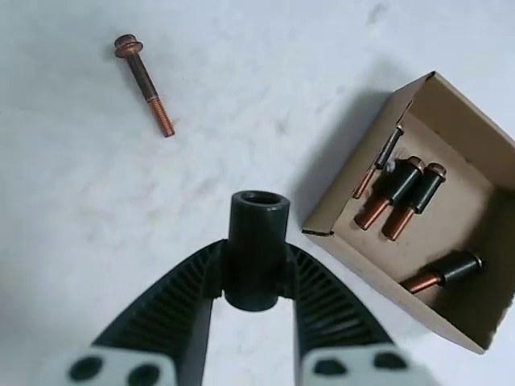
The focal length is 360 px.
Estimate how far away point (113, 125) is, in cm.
25.6
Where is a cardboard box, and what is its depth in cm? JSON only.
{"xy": [451, 105], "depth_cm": 28.2}
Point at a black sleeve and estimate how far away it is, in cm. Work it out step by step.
Pixel: (257, 241)
Edges: (257, 190), (257, 311)
Size in the image = 311 - 190 = 121 px
Physical size: about 4.0 cm
Distance from the camera = focal length * physical size / size in the image = 360 * 4.0 / 121 = 11.9 cm
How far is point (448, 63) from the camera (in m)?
0.320
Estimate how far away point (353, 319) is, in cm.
9.0
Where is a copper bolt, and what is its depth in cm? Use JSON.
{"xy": [144, 84], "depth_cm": 25.1}
